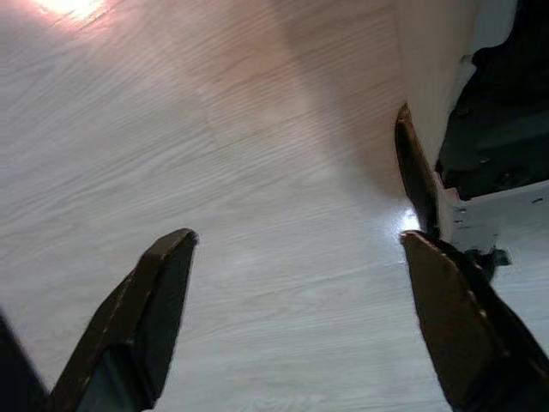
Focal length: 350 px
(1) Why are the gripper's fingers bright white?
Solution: They aren't white; they're dark, with brownish edges.
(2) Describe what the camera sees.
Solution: The camera looks down at a pale surface with a wood-grain look, with two dark gripper fingers reaching in from the bottom corners. At the right is part of a light-coloured object with a dark opening. A bright patch of light reflects at the top left, and nothing is held between the fingers.
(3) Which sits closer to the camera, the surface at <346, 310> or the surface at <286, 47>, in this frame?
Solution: the surface at <286, 47>
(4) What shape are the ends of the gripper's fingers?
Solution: Narrow with blunt, rounded tips.
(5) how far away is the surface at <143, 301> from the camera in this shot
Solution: 7.1 centimetres
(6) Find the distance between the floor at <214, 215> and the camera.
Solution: 52.2 centimetres
